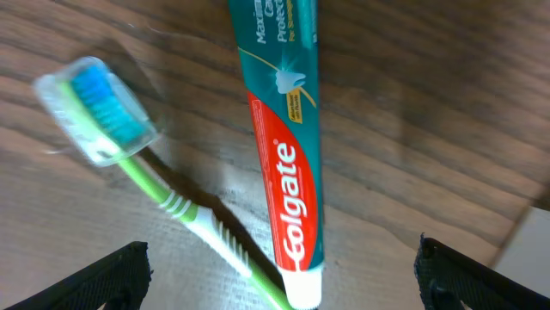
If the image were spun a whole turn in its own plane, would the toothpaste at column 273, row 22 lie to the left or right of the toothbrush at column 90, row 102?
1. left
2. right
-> 2. right
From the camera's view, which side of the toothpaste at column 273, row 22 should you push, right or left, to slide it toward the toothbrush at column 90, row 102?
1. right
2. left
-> 1. right
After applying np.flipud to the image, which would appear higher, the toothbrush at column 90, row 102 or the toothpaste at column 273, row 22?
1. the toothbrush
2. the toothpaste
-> 1. the toothbrush
